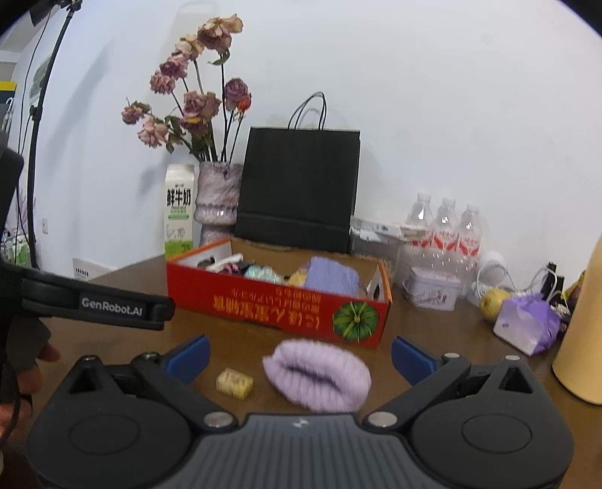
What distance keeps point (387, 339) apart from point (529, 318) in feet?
0.844

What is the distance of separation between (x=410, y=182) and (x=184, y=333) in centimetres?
56.4

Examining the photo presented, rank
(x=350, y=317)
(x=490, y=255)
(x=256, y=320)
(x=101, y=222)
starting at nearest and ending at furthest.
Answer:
(x=350, y=317) < (x=256, y=320) < (x=490, y=255) < (x=101, y=222)

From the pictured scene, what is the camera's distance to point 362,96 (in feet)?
1.874

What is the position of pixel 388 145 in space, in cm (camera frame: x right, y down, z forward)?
(20.4, -29.8, 58.9)

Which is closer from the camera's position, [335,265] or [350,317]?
[350,317]

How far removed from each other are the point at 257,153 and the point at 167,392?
586 mm

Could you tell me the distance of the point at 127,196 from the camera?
0.829 m

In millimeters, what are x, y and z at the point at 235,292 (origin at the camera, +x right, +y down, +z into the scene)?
(-89, 28, 371)

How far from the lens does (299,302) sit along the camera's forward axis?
0.355 metres

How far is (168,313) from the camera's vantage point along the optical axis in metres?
0.143

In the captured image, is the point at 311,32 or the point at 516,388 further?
the point at 311,32

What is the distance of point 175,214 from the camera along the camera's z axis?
0.602 meters

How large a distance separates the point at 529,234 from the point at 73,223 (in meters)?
1.701

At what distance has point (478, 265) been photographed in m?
0.550

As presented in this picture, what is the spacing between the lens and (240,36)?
592 mm

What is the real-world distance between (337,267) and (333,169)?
20.7cm

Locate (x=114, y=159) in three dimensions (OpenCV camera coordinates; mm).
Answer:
(-698, -419, 810)

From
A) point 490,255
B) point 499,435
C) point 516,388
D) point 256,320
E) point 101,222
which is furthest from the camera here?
point 101,222

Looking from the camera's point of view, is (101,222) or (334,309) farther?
(101,222)

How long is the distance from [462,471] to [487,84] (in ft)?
2.616

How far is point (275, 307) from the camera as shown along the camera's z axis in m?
0.365

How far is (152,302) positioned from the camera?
136 millimetres
